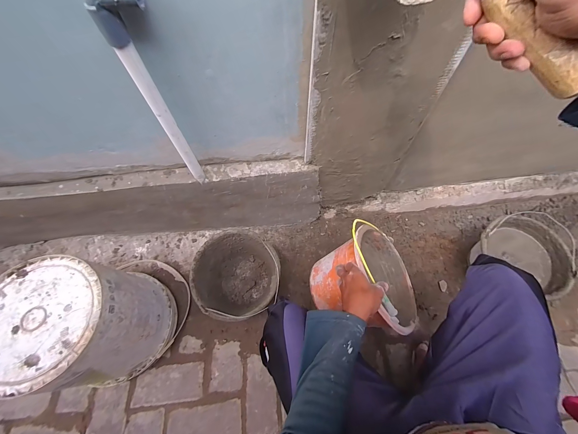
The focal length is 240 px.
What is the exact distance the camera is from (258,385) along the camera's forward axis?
0.704 meters

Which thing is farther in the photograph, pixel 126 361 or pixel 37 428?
pixel 37 428

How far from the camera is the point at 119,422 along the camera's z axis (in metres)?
0.671

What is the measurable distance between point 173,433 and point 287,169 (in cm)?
76.7

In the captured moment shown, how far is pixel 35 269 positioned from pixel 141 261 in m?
0.319

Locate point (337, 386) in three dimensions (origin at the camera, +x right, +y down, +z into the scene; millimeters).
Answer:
(74, 258, 374)

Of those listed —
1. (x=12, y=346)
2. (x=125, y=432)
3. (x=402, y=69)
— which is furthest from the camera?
(x=125, y=432)

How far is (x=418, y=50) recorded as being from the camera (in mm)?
384

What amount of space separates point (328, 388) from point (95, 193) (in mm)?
665

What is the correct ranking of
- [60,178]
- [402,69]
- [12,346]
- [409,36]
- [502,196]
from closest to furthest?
[409,36], [402,69], [12,346], [60,178], [502,196]

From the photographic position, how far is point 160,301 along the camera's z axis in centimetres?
70.4

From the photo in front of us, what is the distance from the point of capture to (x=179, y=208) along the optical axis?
70.0 centimetres

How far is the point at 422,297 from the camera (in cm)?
81.5

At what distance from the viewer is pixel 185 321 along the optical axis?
787mm

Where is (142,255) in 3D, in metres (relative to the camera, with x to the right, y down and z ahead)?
(-0.495, 0.129, 0.830)

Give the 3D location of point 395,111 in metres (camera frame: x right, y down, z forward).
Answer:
(0.214, -0.213, 0.491)

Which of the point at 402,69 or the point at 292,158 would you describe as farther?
the point at 292,158

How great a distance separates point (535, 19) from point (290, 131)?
15.87 inches

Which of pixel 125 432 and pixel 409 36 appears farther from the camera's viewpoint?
pixel 125 432

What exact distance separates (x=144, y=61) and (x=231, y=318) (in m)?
0.569

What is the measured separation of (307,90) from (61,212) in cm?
72.2

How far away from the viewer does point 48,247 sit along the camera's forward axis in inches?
31.87

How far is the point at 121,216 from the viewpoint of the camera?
72.5 cm
